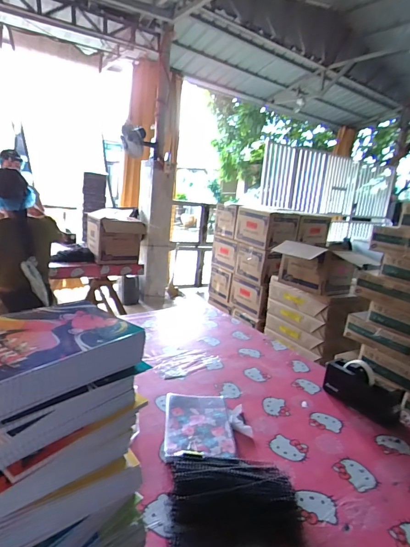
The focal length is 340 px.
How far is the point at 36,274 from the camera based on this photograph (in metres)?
1.691

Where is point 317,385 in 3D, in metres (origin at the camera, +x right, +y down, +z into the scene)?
(0.345, 0.344, 1.044)

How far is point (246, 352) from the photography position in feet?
4.034

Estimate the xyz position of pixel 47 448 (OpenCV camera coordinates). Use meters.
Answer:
(-0.192, 0.212, 0.411)

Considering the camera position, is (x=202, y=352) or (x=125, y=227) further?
(x=125, y=227)

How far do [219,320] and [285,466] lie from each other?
0.807 metres

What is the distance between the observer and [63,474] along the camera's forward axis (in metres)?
0.438

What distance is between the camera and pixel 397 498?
672 mm

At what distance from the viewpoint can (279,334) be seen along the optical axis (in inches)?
104.54

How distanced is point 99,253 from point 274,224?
1304mm

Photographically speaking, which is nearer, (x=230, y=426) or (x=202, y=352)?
(x=230, y=426)

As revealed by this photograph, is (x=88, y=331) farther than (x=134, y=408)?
No

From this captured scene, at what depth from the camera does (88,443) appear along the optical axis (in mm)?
460

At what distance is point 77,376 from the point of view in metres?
0.412

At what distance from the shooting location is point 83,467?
455 mm

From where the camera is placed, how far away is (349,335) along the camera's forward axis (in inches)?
80.75

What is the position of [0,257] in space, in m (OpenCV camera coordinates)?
(-0.990, -0.079, 1.643)

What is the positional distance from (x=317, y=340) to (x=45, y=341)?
223.6 cm

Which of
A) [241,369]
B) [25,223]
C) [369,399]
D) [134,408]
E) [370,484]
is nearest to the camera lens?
[134,408]

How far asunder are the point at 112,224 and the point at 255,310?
54.91 inches

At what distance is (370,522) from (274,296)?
78.48 inches

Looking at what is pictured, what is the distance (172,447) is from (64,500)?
0.314 metres

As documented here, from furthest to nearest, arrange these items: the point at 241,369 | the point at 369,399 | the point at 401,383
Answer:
the point at 401,383 > the point at 241,369 > the point at 369,399
